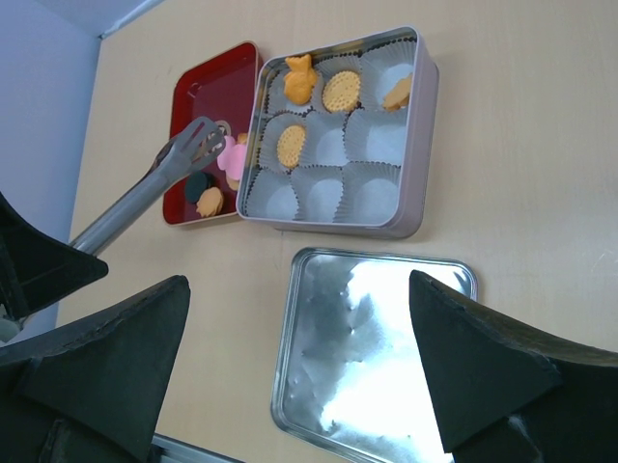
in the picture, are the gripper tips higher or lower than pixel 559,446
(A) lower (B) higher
B
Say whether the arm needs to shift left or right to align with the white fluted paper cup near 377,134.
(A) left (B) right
B
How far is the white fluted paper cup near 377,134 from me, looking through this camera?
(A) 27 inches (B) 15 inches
B
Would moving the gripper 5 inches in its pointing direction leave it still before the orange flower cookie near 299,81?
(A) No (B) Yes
B
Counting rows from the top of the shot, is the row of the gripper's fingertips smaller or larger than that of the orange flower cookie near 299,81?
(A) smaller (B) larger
B
